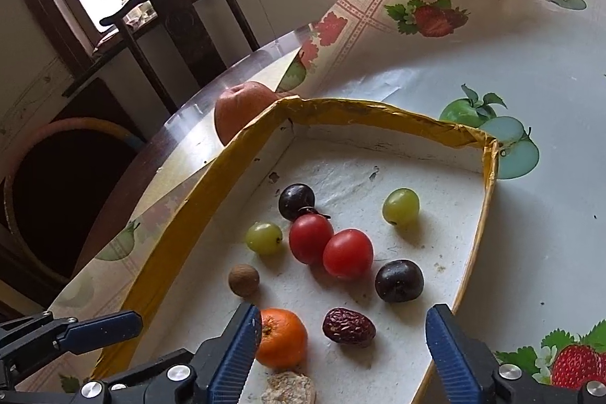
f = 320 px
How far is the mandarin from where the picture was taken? about 162 millimeters
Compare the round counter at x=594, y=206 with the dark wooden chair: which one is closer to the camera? the round counter
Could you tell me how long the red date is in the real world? about 30 millimeters
